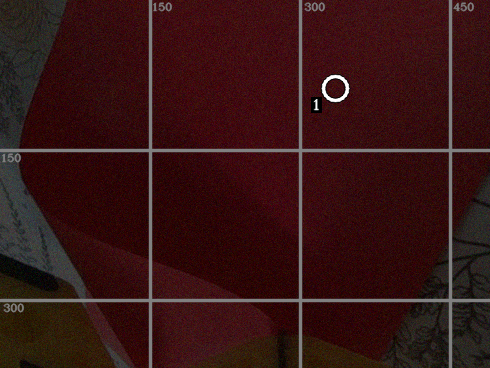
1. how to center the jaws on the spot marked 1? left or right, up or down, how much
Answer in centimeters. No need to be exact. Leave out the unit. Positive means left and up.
-1, 5
